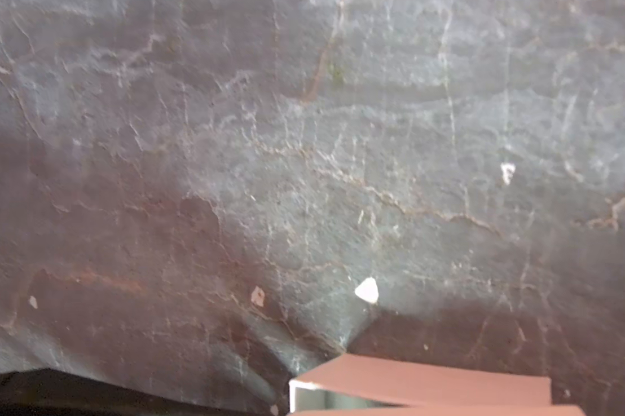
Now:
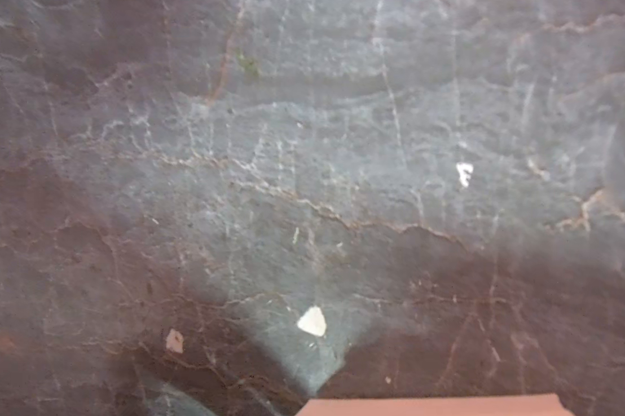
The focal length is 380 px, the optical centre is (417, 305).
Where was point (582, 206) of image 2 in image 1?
[612, 207]
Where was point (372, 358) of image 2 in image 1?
[413, 326]
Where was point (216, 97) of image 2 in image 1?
[309, 99]
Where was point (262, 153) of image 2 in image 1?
[340, 147]
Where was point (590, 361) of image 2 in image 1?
[609, 349]
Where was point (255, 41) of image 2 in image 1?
[343, 55]
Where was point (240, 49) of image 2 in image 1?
[331, 61]
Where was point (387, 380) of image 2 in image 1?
[425, 347]
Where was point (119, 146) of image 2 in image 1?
[232, 136]
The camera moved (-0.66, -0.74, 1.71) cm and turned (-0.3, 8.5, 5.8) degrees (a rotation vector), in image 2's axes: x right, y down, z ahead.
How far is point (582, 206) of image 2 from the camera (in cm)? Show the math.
Same point in image 1: (612, 207)
Lens distortion: small, but non-square pixels can throw off triangulation
Depth by eye ≈ 9.9 cm
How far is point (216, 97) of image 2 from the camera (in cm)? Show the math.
Same point in image 1: (309, 99)
Lens distortion: small, but non-square pixels can throw off triangulation
Depth by eye ≈ 11.0 cm
